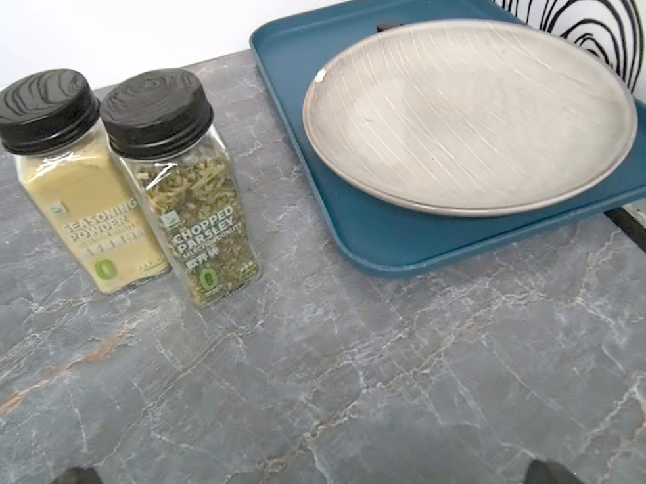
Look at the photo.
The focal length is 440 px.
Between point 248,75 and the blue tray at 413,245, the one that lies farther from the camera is point 248,75.
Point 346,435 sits 191 millimeters from the camera.
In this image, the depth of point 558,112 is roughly 285 millimeters.
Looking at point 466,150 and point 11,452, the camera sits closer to point 11,452.
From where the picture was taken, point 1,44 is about 394 millimeters away.
